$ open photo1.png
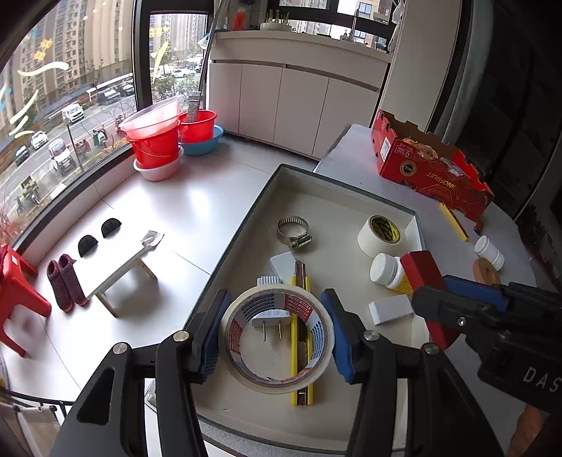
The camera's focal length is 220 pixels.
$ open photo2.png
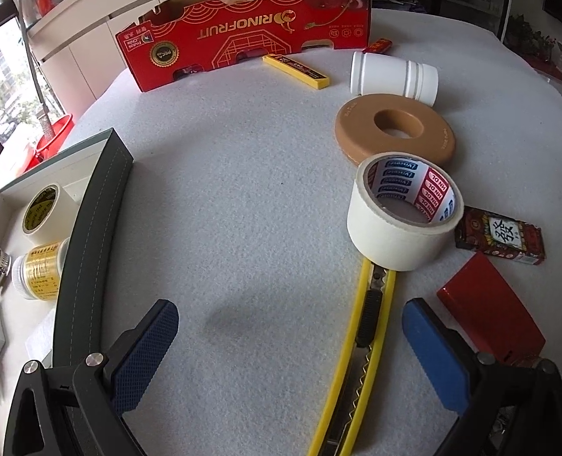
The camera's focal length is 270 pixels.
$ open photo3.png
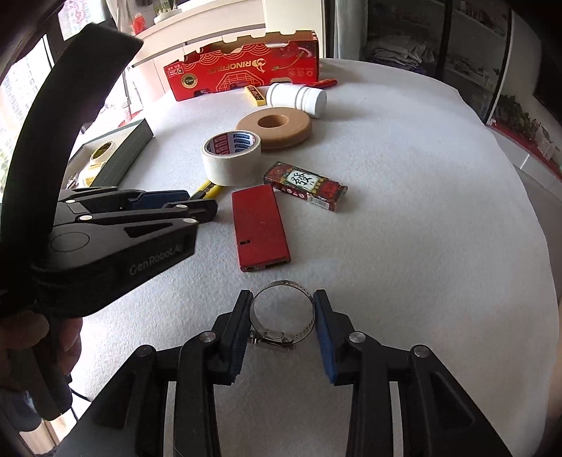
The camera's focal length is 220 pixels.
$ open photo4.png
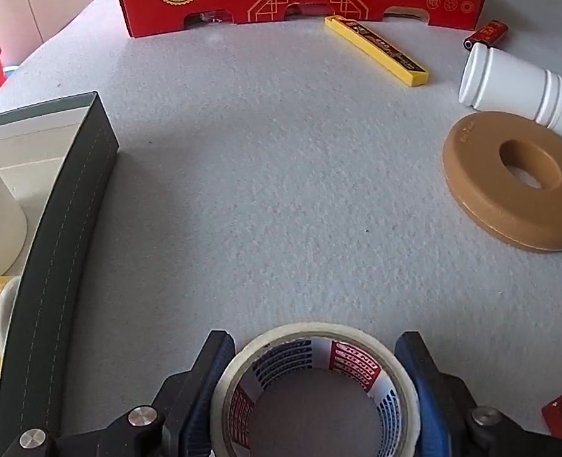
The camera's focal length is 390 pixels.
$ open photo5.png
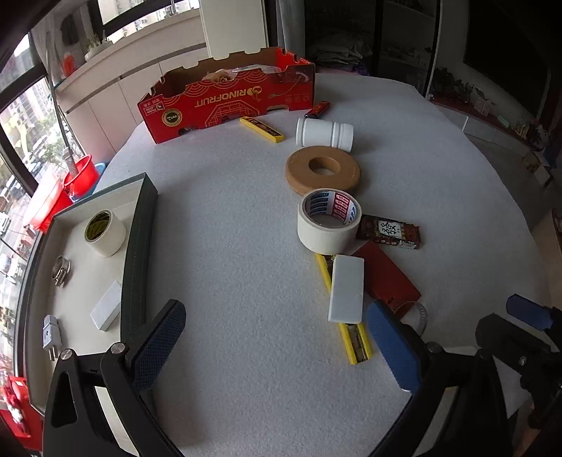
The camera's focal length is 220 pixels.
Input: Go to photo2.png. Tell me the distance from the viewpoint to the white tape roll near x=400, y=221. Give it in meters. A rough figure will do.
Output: 0.09
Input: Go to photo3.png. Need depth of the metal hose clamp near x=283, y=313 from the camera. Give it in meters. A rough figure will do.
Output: 0.12
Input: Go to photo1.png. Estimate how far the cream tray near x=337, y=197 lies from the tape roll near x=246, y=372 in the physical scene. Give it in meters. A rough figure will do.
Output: 0.25
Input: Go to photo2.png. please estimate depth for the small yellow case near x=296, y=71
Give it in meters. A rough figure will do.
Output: 0.22
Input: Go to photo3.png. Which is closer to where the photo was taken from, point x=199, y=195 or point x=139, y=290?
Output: point x=139, y=290
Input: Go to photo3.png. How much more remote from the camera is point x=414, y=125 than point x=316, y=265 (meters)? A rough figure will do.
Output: 0.08
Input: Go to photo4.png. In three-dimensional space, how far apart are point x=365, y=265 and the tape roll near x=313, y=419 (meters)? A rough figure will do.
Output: 0.06
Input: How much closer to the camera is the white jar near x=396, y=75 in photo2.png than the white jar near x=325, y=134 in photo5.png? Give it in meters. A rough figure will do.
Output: 0.07
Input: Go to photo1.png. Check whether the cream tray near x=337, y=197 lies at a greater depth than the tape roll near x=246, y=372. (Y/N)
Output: Y
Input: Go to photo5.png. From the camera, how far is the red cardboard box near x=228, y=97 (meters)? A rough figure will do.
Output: 0.28
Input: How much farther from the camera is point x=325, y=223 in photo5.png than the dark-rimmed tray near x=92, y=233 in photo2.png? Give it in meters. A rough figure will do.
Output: 0.07
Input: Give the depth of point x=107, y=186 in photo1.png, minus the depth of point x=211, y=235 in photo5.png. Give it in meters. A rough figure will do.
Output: 0.78
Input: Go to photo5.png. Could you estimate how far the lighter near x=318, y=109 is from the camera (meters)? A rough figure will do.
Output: 0.30
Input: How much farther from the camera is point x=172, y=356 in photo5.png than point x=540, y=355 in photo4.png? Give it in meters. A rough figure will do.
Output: 0.03
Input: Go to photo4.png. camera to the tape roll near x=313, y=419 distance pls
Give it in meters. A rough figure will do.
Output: 0.11
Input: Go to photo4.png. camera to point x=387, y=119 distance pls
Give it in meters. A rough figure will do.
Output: 0.19
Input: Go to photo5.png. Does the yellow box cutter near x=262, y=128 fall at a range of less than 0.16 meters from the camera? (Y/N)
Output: N
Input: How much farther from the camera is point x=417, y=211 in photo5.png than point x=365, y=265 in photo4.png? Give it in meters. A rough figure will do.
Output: 0.06
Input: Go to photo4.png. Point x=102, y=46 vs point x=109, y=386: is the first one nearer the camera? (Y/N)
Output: N
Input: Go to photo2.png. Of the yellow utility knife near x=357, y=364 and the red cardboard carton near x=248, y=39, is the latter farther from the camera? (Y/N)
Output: Y
